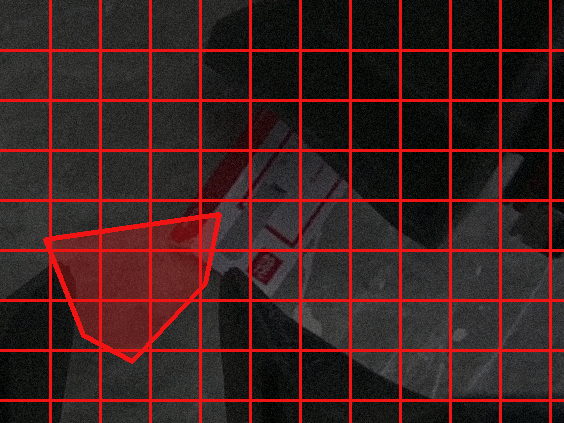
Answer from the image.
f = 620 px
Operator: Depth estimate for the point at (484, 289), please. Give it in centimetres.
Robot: 28.3 cm
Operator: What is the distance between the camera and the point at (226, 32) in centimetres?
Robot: 15.5 cm
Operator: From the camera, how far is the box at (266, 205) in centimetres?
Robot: 20.2 cm
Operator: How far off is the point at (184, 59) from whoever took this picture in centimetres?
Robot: 19.3 cm
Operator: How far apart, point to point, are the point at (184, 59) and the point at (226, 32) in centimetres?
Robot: 4.1 cm
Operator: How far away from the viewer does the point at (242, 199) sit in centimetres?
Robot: 19.8 cm
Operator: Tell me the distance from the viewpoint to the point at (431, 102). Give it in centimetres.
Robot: 13.1 cm
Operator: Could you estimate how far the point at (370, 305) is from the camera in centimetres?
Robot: 25.4 cm
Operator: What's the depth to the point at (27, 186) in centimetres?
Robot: 17.6 cm
